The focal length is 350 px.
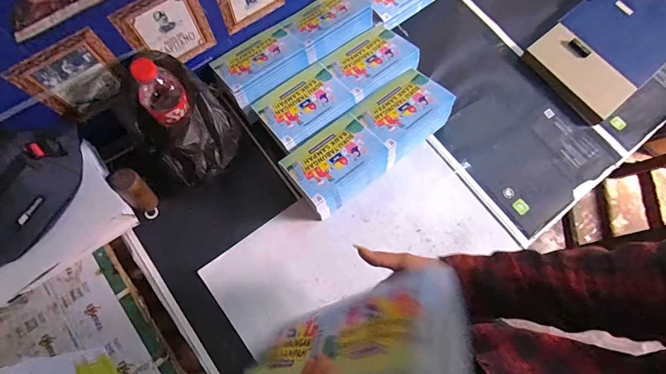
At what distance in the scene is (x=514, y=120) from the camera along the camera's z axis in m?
0.711

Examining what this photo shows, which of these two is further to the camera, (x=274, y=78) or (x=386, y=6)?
(x=386, y=6)

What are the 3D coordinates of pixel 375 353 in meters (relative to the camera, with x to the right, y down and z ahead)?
(0.039, 0.152, 0.319)

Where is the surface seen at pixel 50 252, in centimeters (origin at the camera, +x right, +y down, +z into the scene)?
(-44.0, 10.2, 54.7)

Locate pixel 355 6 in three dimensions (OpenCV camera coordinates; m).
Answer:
(0.042, -0.342, 0.666)

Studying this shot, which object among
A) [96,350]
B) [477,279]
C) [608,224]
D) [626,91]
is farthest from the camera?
[608,224]

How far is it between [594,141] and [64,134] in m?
0.934

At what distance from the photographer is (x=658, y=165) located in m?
1.389

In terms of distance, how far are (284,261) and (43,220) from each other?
354mm

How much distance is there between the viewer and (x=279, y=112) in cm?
62.0

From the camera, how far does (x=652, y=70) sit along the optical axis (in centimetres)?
78.6

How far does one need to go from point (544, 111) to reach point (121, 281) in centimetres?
84.2

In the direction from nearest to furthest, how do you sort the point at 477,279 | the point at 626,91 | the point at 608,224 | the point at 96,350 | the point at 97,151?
the point at 477,279 < the point at 96,350 < the point at 97,151 < the point at 626,91 < the point at 608,224

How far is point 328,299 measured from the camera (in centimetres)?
60.8

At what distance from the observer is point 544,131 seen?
0.704m

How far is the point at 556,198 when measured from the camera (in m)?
0.660

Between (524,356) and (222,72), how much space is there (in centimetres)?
66.3

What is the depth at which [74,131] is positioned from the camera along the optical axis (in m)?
0.523

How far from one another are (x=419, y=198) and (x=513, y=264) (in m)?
0.275

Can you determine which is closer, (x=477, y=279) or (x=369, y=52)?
(x=477, y=279)

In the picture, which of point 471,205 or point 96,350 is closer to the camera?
point 96,350

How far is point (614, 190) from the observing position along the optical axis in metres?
1.500

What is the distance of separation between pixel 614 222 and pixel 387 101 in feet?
4.753
